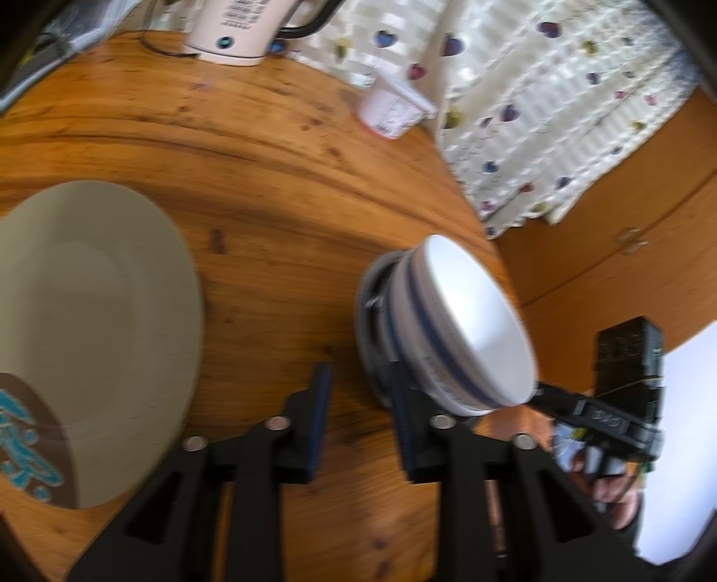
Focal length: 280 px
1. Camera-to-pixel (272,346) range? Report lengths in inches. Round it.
6 inches
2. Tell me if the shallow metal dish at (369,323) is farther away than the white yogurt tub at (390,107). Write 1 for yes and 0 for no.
0
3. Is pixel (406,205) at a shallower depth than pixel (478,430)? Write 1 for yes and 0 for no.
0
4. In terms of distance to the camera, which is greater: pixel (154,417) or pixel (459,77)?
pixel (459,77)
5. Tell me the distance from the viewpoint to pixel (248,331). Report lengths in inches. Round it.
6 inches
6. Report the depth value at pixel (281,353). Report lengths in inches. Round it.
6 inches
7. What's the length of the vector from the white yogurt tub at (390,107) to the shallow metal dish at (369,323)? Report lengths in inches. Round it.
14 inches
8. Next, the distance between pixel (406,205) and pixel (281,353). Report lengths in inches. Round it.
9 inches
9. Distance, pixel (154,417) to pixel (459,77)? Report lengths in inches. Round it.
28 inches
